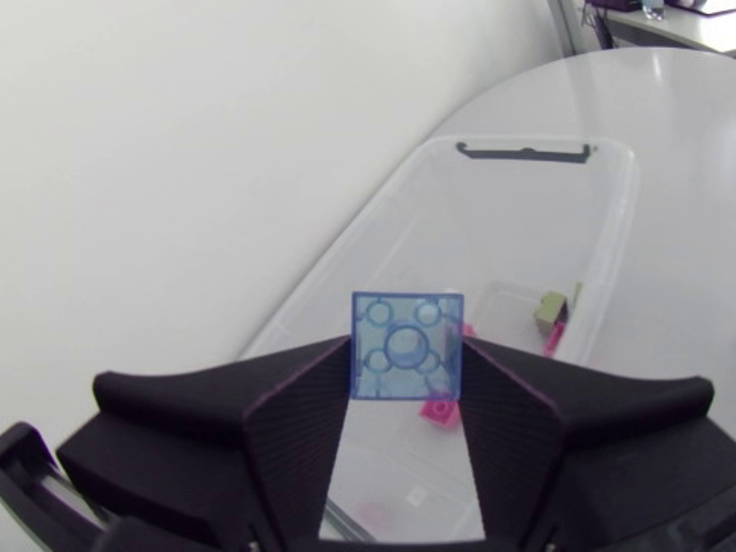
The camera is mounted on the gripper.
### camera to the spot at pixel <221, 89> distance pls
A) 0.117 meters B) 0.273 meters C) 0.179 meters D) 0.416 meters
D) 0.416 meters

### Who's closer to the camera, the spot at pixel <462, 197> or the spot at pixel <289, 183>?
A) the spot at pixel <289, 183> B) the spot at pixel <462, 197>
B) the spot at pixel <462, 197>

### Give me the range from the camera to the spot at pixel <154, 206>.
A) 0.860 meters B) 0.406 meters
B) 0.406 meters

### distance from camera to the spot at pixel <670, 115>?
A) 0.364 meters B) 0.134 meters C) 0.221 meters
A) 0.364 meters

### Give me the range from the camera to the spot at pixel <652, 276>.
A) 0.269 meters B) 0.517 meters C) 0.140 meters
A) 0.269 meters

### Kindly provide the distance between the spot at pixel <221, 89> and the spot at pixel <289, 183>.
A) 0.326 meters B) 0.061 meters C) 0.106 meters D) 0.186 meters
D) 0.186 meters

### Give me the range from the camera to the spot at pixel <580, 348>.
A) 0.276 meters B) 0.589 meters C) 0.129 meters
C) 0.129 meters

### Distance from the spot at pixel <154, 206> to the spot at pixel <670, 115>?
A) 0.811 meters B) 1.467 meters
A) 0.811 meters

